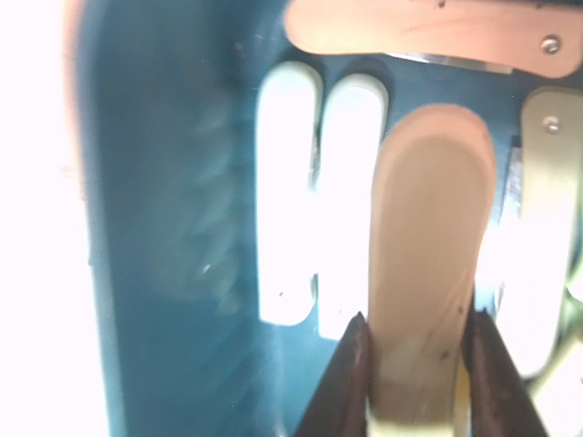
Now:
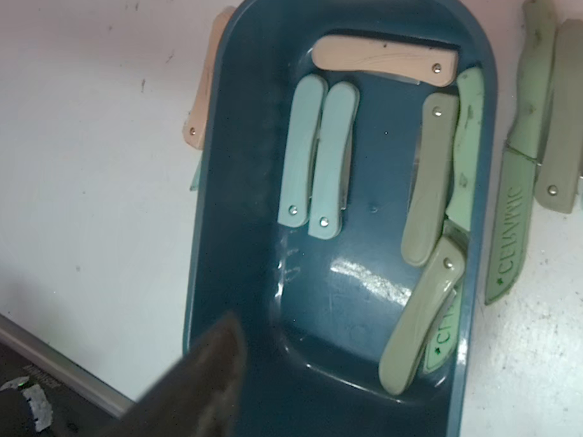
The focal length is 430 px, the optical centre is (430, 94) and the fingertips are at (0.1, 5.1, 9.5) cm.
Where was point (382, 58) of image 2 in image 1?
[435, 28]
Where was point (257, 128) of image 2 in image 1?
[197, 181]
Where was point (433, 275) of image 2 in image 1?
[557, 395]
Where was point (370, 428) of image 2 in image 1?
out of view
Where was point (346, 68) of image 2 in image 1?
[359, 50]
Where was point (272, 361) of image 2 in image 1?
out of view
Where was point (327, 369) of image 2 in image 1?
out of view
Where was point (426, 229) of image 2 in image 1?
[539, 323]
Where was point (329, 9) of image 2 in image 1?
out of view
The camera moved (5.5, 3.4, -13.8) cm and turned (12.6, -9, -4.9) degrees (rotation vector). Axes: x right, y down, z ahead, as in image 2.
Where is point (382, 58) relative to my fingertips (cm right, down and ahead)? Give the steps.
In image 1: (435, 28)
Lens distortion: small
With the camera's turn undone = (435, 28) rotated by (-12.6, 9, 4.9) degrees = (505, 127)
Parallax in x = 505 - 382 = 123 px
Pixels from centre = 505 - 430 = 75 px
Depth = (focal length × move right - pixels from centre × move ahead) / parallax = (430 × 5.5 - 75 × (-13.8)) / 123 = (2365 - (-1035)) / 123 = 3400 / 123 = 27.6 cm
Right of the camera = (x - centre x) × depth / focal length = (382 - 430) × 27.6 / 430 = -3.1 cm
Down from the camera = (y - centre y) × depth / focal length = (58 - 94) × 27.6 / 430 = -2.3 cm
From the fingertips = (right, down, depth) - fingertips = (-3.1, -2.3, 27.6) - (0.1, 5.1, 9.5) = (-3.2, -7.4, 18.1) cm
Between the fingers? no
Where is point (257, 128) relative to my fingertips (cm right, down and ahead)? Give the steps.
In image 1: (197, 181)
Lens distortion: small
With the camera's turn undone = (197, 181) rotated by (-12.6, 9, 4.9) degrees = (256, 257)
Parallax in y = 257 - 128 = 129 px
Pixels from centre = 257 - 94 = 163 px
Depth = (focal length × move down - pixels from centre × move ahead) / parallax = (430 × 3.4 - 163 × (-13.8)) / 129 = (1462 - (-2249.4)) / 129 = 3711.4 / 129 = 28.8 cm
Right of the camera ≈ -11.6 cm
Down from the camera ≈ 2.1 cm
From the fingertips = (right, down, depth) - fingertips = (-11.6, 2.1, 28.8) - (0.1, 5.1, 9.5) = (-11.7, -3.0, 19.3) cm
Between the fingers? no
